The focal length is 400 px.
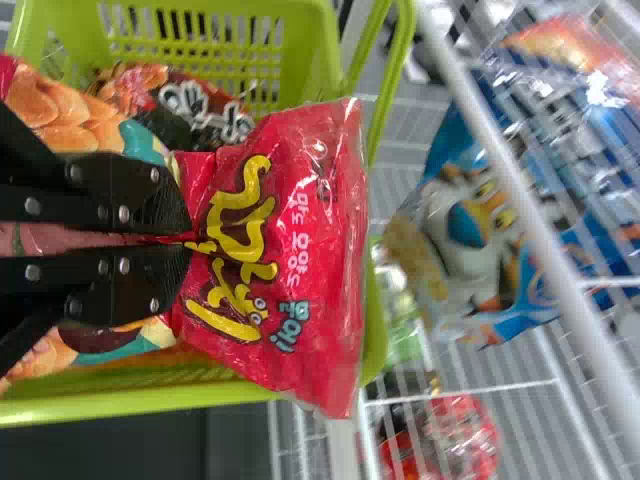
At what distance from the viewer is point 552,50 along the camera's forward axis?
0.366 meters

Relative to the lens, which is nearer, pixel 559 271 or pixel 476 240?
pixel 559 271

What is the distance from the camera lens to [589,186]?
317 mm

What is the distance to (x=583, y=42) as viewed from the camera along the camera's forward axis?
370 mm

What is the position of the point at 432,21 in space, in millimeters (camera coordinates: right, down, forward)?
(73, -147, 264)

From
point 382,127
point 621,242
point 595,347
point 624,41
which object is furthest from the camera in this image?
point 624,41

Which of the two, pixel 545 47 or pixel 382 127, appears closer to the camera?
pixel 382 127

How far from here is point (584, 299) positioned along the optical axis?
0.161 m

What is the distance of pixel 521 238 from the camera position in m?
0.349

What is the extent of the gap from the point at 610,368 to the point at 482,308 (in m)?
0.241

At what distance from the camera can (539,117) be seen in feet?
1.157

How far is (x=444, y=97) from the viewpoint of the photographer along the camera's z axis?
1.992 metres

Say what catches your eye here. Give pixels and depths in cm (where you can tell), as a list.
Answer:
- dark snack bag (179, 110)
- basket (372, 330): 23.9 cm
- red bag (289, 251)

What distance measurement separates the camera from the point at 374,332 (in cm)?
23.8

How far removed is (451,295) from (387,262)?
13.0 cm

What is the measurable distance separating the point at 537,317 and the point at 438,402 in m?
0.174

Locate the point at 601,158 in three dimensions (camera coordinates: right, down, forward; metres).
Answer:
(0.227, -0.065, 0.320)

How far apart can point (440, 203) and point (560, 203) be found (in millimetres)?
120
